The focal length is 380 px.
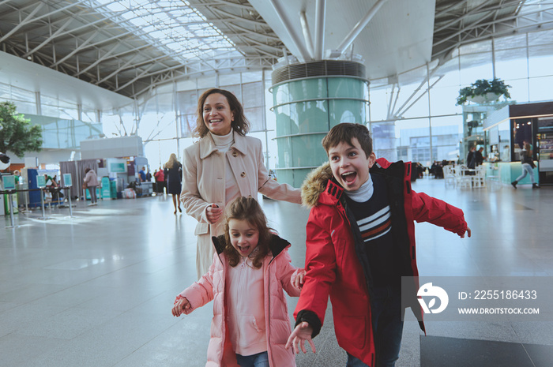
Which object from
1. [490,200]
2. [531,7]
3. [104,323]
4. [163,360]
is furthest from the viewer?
[531,7]

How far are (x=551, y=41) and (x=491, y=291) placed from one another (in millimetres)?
29525

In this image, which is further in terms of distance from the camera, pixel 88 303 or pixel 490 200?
pixel 490 200

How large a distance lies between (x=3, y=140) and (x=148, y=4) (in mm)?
10899

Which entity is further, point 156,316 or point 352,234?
point 156,316

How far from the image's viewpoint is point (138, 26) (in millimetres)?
24344

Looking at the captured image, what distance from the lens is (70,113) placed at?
3422 centimetres

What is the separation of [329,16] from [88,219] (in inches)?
458

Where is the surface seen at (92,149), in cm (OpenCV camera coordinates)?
(-1262, -233, 2619)

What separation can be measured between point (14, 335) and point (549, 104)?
18085mm

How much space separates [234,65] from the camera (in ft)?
104

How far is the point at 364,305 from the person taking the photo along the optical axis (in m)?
1.71

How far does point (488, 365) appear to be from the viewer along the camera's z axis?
2262mm

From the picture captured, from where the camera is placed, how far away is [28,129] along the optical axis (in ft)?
73.2

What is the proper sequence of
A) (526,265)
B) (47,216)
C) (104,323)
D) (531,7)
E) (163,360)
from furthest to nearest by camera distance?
1. (531,7)
2. (47,216)
3. (526,265)
4. (104,323)
5. (163,360)

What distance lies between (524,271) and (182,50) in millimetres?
30239

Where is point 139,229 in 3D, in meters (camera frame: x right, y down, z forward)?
(-3.29, 1.10, 9.16)

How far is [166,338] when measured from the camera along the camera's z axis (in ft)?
9.74

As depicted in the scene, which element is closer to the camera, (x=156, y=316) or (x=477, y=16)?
(x=156, y=316)

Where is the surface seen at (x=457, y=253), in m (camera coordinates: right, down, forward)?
(2.39, 0.93, 5.03)

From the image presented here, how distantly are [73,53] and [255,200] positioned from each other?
2878 cm

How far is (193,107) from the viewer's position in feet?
109

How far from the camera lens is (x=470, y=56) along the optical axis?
27.6 metres
